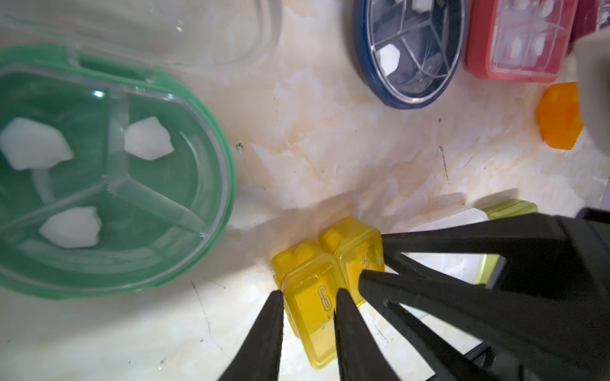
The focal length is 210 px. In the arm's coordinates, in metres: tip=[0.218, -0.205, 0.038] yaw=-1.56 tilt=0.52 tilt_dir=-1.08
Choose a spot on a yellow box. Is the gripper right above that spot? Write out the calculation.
Yellow box: at (352, 240)
Spot straight below the gripper: (303, 301)
Offset right in the picture ≈ 0.032 m
Offset up in the picture ≈ 0.019 m
Picture right, in the arm's axes = (cos(yaw), sin(yaw)) = (cos(-1.56), sin(-1.56)) = (0.011, -1.000)
Picture up, in the arm's axes = (-sin(yaw), cos(yaw)) = (1.000, 0.011)
Move = offset right · picture right + offset up · picture up = 0.032 · (0.011, -1.000) + 0.019 · (1.000, 0.011) = (0.019, -0.032) m
Goal = tip + move = (0.218, -0.205) + (0.019, -0.032) = (0.237, -0.237) m
Distance to move = √(0.019² + (-0.032)²) = 0.037 m
Lined up (within 0.02 m)? 0.037 ≥ 0.02, so no
